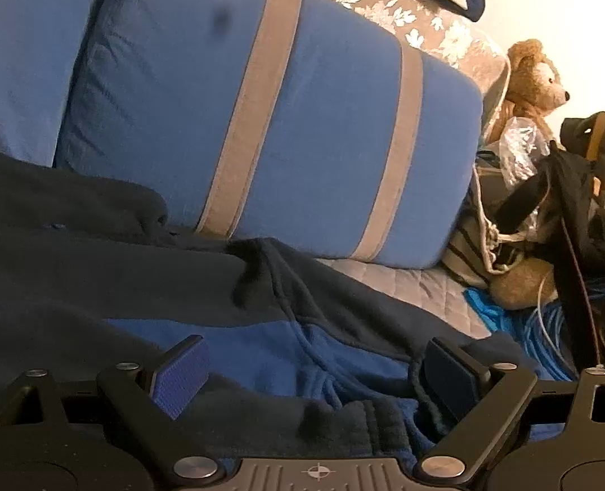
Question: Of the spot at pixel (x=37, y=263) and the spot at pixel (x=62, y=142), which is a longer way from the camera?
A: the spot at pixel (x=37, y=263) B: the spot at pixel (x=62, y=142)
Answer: B

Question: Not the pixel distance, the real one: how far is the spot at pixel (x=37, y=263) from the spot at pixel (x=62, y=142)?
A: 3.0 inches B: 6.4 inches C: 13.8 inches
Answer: B

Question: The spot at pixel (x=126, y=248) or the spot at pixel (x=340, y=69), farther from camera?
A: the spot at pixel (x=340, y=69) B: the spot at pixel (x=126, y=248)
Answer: A

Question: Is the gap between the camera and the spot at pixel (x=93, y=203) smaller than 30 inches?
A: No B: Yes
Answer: B

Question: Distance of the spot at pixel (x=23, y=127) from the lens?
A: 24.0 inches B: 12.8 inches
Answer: B

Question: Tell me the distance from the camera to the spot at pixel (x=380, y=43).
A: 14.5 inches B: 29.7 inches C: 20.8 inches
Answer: C

